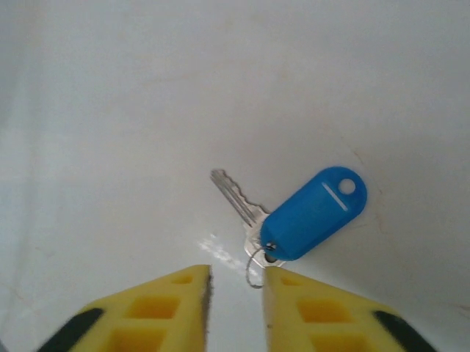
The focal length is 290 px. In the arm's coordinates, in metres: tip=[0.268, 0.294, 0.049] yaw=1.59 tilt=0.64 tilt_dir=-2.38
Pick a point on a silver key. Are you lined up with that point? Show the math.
Silver key: pixel (253, 214)
Spot straight below the gripper: (271, 254)
Error right in the picture: about -0.011 m
Error up in the picture: about 0.015 m
Picture right, in the arm's axes = (cos(yaw), sin(yaw)) = (cos(1.59), sin(1.59)) = (-0.019, 1.000)
Picture up, in the arm's axes = (-sin(yaw), cos(yaw)) = (-1.000, -0.019)
Move = error right * picture right + error up * picture up = -0.011 * (-0.019, 1.000) + 0.015 * (-1.000, -0.019) = (-0.015, -0.011) m
Goal = tip + move = (0.268, 0.294) + (-0.015, -0.011) = (0.253, 0.283) m
Length of the move = sqrt((-0.015)^2 + (-0.011)^2) = 0.019 m
Lined up (within 0.02 m)? 0.019 < 0.02, so yes
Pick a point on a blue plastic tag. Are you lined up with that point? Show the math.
Blue plastic tag: pixel (332, 198)
Spot straight below the gripper: (271, 254)
Error right in the picture: about 0.024 m
Error up in the picture: about 0.025 m
Picture right, in the arm's axes = (cos(yaw), sin(yaw)) = (cos(1.59), sin(1.59)) = (-0.019, 1.000)
Picture up, in the arm's axes = (-sin(yaw), cos(yaw)) = (-1.000, -0.019)
Move = error right * picture right + error up * picture up = 0.024 * (-0.019, 1.000) + 0.025 * (-1.000, -0.019) = (-0.025, 0.024) m
Goal = tip + move = (0.268, 0.294) + (-0.025, 0.024) = (0.243, 0.318) m
Length of the move = sqrt((-0.025)^2 + 0.024^2) = 0.035 m
Lined up (within 0.02 m)? 0.035 >= 0.02, so no
